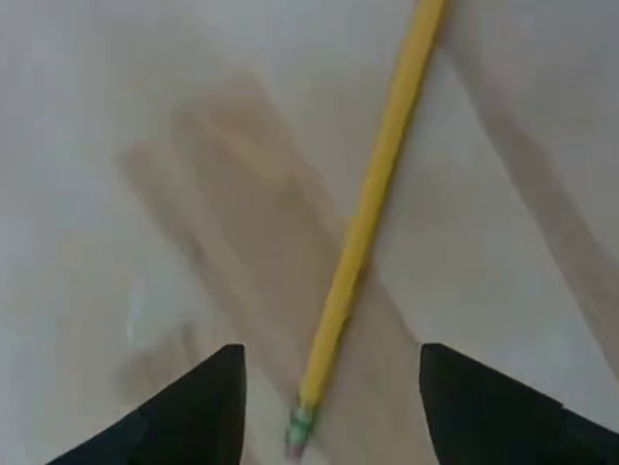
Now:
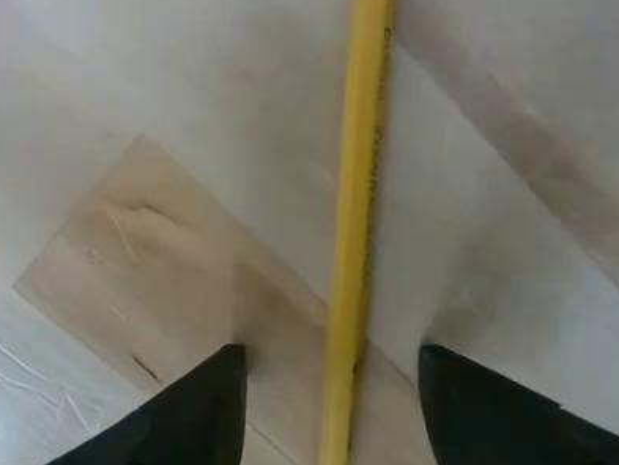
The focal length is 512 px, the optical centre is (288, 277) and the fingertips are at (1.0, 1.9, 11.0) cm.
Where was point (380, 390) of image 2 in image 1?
[372, 308]
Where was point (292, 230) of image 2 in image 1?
[333, 166]
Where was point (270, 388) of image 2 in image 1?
[285, 283]
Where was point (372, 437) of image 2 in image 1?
[357, 347]
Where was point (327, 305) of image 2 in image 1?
[345, 228]
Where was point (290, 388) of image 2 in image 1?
[300, 283]
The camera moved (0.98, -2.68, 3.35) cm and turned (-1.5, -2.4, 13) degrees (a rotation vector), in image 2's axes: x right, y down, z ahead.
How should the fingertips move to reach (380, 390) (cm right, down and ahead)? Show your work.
Same point in image 1: (372, 308)
Lens distortion: small
Corrected for the turn = (372, 308) rotated by (1.5, 2.4, -13) degrees = (397, 273)
Disparity in y = 273 - 390 = -117 px
Pixels from centre = 273 - 277 = -4 px
Depth = (focal length * move down - pixels from centre * move ahead) / disparity = (512 * (-2.68) - (-4) * 3.35) / (-117) = (-1372.16 - (-13.4)) / (-117) = -1358.76 / (-117) = 11.6 cm
Right of the camera = (x - centre x) * depth / focal length = (380 - 288) * 11.6 / 512 = 2.1 cm
Down from the camera = (y - centre y) * depth / focal length = (390 - 277) * 11.6 / 512 = 2.6 cm
From the fingertips = (right, down, depth) - fingertips = (2.1, 2.6, 11.6) - (1.0, 1.9, 11.0) = (1.1, 0.7, 0.6) cm
Between the fingers? yes
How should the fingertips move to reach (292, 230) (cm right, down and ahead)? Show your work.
Same point in image 1: (333, 166)
Lens distortion: small
Corrected for the turn = (333, 166) rotated by (1.5, 2.4, -13) degrees = (327, 142)
Disparity in y = 142 - 230 = -88 px
Pixels from centre = 142 - 277 = -135 px
Depth = (focal length * move down - pixels from centre * move ahead) / disparity = (512 * (-2.68) - (-135) * 3.35) / (-88) = (-1372.16 - (-452.25)) / (-88) = -919.91 / (-88) = 10.5 cm
Right of the camera = (x - centre x) * depth / focal length = (292 - 288) * 10.5 / 512 = 0.1 cm
Down from the camera = (y - centre y) * depth / focal length = (230 - 277) * 10.5 / 512 = -1.0 cm
From the fingertips = (right, down, depth) - fingertips = (0.1, -1.0, 10.5) - (1.0, 1.9, 11.0) = (-0.9, -2.9, -0.5) cm
Between the fingers? no
